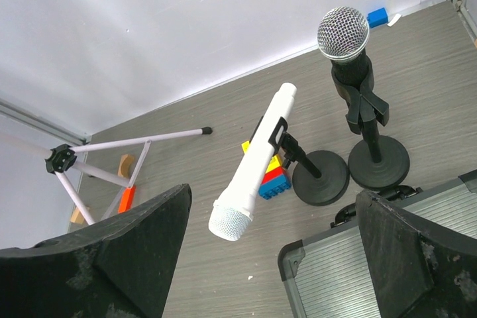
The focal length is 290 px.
Suppose the gripper picks items starting from the bottom of the frame and working up. Which of the white microphone located at (233, 205) or the black grey-headed microphone located at (342, 36) does it pick second?
the black grey-headed microphone

If you number the objects in this photo along a horizontal line so that the white microphone located at (233, 205) gets a smaller number than the black grey-headed microphone located at (342, 36), do you start counting from the right or left?
left

Which side edge of the image, right or left, would the black grey-headed microphone located at (342, 36) reach first if pushed sideways along the shortest route out?
right

If someone viewed this photo upside down, would the white microphone located at (233, 205) look higher than the black grey-headed microphone located at (342, 36) to them?
yes

Which answer, left or right, is the mistaken side of the gripper where the white microphone located at (233, 205) sits in the camera view?
right

